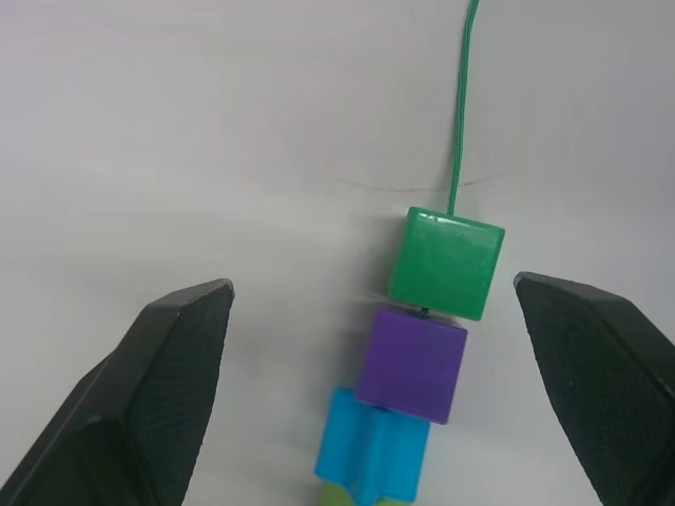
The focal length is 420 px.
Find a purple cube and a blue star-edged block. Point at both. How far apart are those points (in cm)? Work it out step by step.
Purple cube: pixel (412, 363), depth ≈ 12.7 cm
Blue star-edged block: pixel (373, 450), depth ≈ 13.0 cm
Offset in the image plane ≈ 3.1 cm
Depth offset = 13.0 - 12.7 = 0.3 cm
Straight-line distance = √(offset in the image plane² + depth offset²) = √(3.1² + 0.3²) = 3.1 cm
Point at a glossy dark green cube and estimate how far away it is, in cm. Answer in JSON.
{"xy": [445, 261], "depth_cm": 12.5}
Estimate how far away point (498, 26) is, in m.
0.157
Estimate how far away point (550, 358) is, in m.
0.086
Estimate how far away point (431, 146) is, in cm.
16.3
